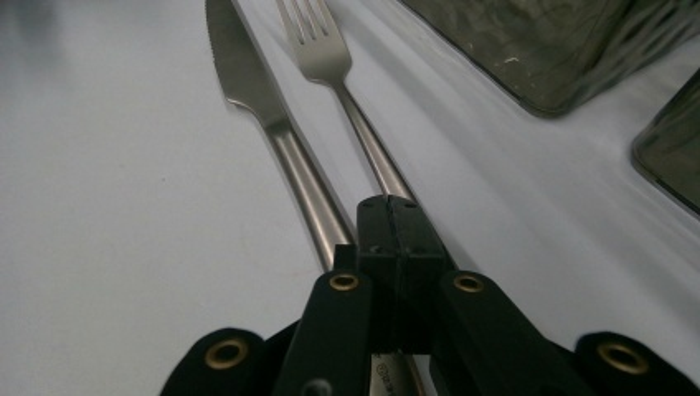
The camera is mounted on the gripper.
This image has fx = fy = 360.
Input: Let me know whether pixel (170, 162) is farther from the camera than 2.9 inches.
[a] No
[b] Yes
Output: b
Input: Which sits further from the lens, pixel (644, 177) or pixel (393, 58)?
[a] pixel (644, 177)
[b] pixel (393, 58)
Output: b
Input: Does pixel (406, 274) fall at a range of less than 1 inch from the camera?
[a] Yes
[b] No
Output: b
